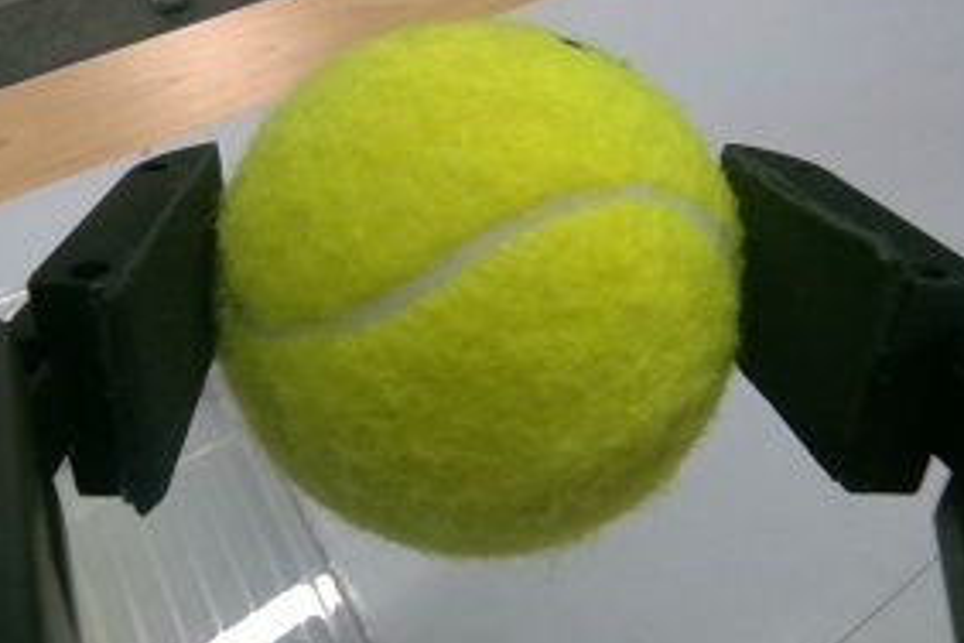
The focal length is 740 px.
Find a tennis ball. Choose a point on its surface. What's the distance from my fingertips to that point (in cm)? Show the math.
Where the fingertips would meet: at (453, 228), depth ≈ 10.8 cm
Tennis ball: at (483, 234), depth ≈ 6.1 cm
Ahead = object depth - fingertip depth = 6.1 - 10.8 = -4.7 cm
Right of the fingertips ≈ 0.0 cm
Down from the fingertips ≈ 0.3 cm
Distance = sqrt(ahead^2 + right^2 + down^2) = sqrt((-4.7)^2 + 0.0^2 + 0.3^2) = 4.7 cm
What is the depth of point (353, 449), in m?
0.067
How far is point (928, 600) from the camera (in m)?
0.230
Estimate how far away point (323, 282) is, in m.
0.065
